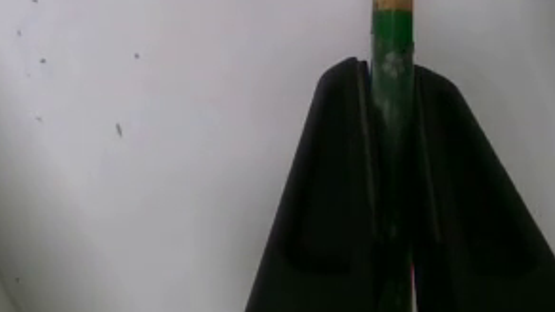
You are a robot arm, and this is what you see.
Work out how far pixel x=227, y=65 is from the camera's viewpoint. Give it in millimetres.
203
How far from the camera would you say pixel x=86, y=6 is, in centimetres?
20.3
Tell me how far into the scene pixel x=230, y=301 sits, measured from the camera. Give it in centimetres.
21.6
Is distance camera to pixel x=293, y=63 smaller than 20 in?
yes
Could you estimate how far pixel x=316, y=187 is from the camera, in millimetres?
95
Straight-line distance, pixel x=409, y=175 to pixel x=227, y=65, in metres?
0.111
